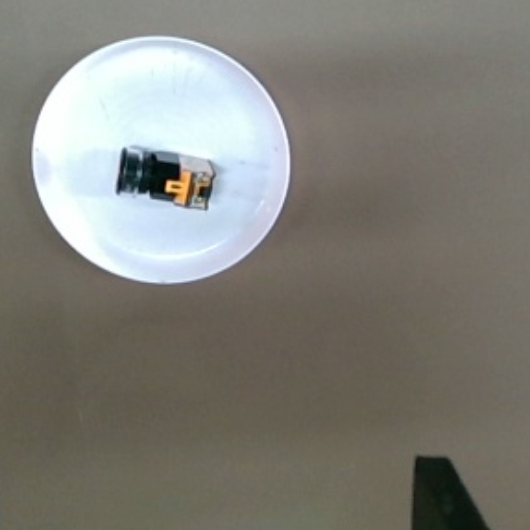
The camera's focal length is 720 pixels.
- In this image, is the plate narrower than 120 mm? Answer yes or no.
- no
